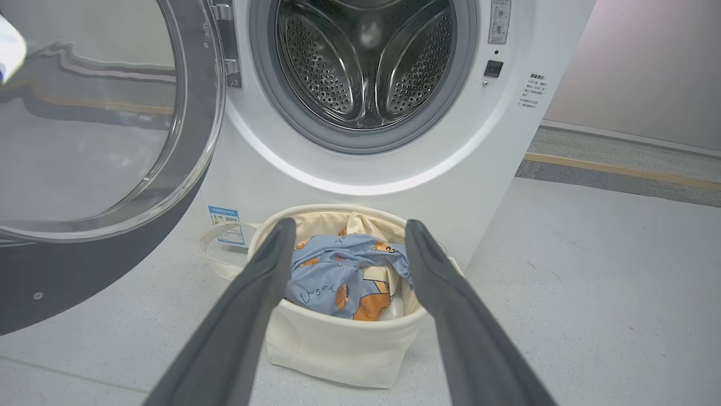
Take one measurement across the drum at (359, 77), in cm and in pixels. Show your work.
Actual span ≈ 33.2 cm
Endpoints: (258, 77), (466, 77)
Span in the image = 466 - 258 = 208 px
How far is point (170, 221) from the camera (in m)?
0.395
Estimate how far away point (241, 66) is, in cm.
44.8
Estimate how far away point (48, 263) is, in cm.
24.7
